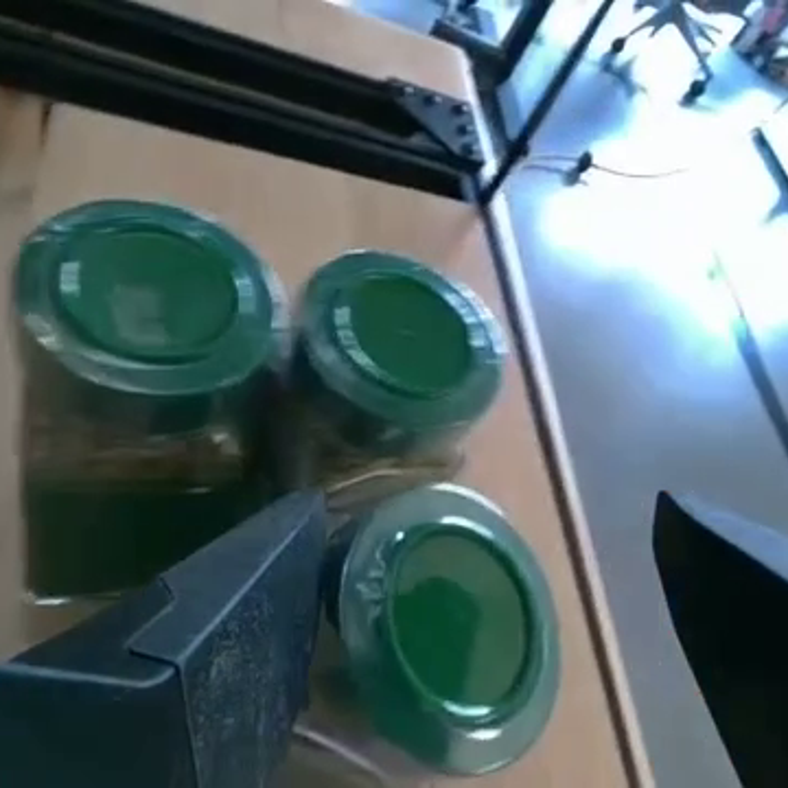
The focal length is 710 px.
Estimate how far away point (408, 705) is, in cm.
10.5
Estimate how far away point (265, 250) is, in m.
0.28
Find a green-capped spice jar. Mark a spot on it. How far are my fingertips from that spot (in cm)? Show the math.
Where the fingertips would meet: pixel (494, 515), depth ≈ 10.9 cm
Green-capped spice jar: pixel (147, 296), depth ≈ 12.2 cm
Forward = object depth − fingertip depth = 12.2 − 10.9 = 1.3 cm
Right of the fingertips ≈ -5.9 cm
Down from the fingertips ≈ -3.5 cm
Distance = √(forward² + right² + down²) = √(1.3² + (-5.9)² + (-3.5)²) = 7.0 cm
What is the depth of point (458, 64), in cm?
51.7
